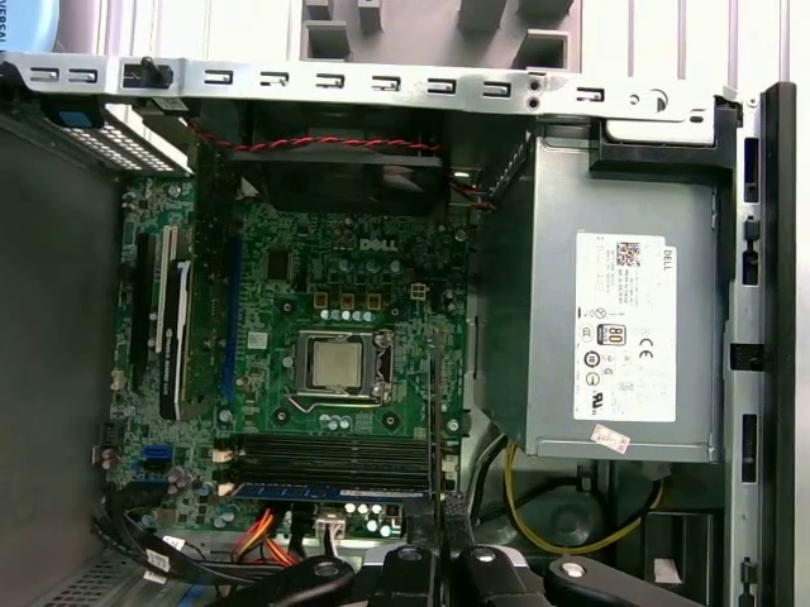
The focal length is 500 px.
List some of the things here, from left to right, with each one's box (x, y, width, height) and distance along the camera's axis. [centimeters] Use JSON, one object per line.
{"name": "green expansion card", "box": [96, 162, 374, 374], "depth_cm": 34.7}
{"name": "black cooling fan", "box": [233, 144, 213, 72], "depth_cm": 24.2}
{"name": "computer processor", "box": [294, 330, 100, 72], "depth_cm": 34.1}
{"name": "yellow cable", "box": [504, 443, 159, 112], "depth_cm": 32.4}

